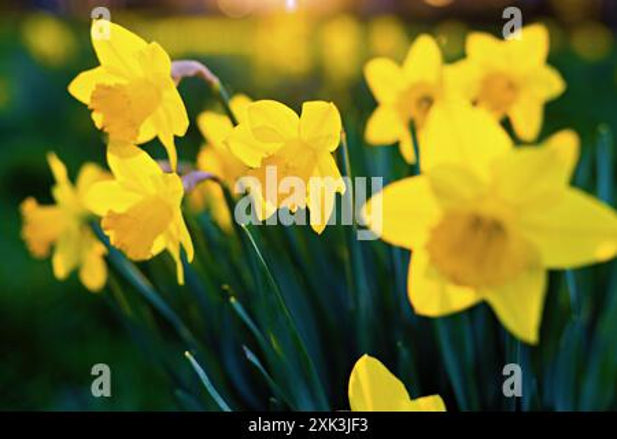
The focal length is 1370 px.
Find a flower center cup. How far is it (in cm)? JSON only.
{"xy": [477, 248], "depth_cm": 45.2}
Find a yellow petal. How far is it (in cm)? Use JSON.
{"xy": [461, 137], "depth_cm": 45.8}
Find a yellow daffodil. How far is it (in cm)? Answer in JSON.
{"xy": [132, 91], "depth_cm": 54.5}
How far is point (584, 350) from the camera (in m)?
0.67
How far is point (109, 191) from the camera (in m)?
0.58
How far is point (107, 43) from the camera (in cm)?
54.4
